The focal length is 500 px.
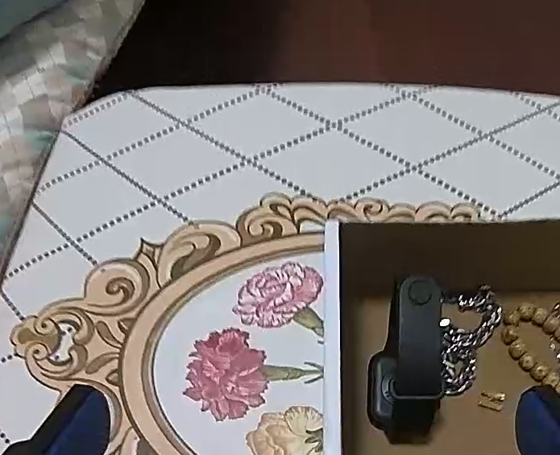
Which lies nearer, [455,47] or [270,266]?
[270,266]

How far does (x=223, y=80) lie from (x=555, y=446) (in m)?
1.05

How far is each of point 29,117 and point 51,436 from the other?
347 mm

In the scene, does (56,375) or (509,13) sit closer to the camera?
(56,375)

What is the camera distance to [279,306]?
0.27 meters

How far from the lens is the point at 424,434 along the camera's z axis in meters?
0.22

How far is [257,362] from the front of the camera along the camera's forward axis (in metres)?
0.25

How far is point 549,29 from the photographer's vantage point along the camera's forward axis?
43.45 inches

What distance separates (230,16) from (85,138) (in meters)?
0.95

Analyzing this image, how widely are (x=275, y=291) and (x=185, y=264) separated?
0.06 m

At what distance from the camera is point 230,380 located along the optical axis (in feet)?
0.81

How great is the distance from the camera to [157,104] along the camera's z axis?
36.1 centimetres

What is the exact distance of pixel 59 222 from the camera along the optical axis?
0.31 m

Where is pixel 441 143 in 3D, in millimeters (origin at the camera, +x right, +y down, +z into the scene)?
(109, -57, 319)

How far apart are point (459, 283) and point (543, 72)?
1.01 m

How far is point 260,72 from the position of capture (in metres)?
1.05

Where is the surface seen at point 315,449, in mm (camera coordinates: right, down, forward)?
(16, 108, 223)

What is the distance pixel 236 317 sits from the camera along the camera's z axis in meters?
0.26

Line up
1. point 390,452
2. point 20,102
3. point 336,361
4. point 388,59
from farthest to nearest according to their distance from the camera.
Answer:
1. point 388,59
2. point 20,102
3. point 390,452
4. point 336,361

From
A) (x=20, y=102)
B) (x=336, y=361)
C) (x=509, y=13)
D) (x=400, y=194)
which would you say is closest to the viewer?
(x=336, y=361)

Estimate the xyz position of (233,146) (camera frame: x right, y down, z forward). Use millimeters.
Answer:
(-32, -54, 331)

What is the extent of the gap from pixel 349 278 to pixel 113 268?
0.14 meters
